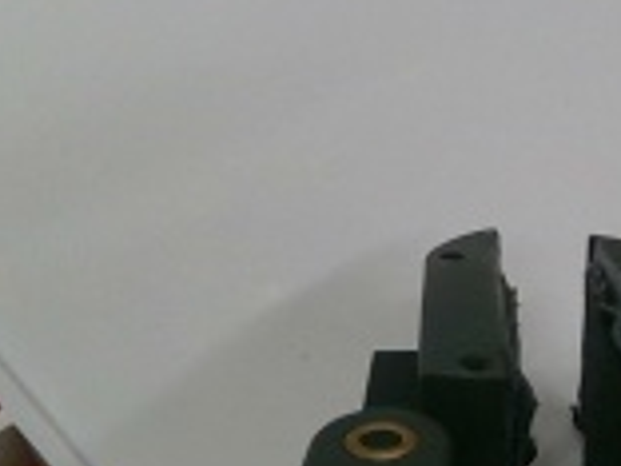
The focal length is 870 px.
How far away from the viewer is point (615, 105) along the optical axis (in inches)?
5.39

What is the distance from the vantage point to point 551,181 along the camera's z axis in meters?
0.123

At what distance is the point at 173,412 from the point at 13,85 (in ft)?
0.187

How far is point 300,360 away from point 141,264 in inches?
1.07

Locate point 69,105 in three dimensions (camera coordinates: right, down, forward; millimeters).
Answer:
(-33, -18, 132)

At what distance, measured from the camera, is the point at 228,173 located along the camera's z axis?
12.6 centimetres

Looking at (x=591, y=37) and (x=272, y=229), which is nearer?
(x=272, y=229)

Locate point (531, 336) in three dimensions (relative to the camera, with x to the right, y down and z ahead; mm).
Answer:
(26, 12, 98)

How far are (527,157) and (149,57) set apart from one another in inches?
2.32

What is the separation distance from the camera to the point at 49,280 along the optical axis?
114mm

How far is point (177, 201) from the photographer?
0.123 meters

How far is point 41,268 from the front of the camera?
115mm

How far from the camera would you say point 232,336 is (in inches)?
4.35

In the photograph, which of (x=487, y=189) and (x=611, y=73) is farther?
(x=611, y=73)

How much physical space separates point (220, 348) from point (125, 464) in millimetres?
18

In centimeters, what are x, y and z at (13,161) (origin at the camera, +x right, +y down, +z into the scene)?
(-3.9, -0.9, 12.5)

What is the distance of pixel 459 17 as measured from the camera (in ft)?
0.485

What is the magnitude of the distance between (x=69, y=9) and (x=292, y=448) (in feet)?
0.270

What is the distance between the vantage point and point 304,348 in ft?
0.336
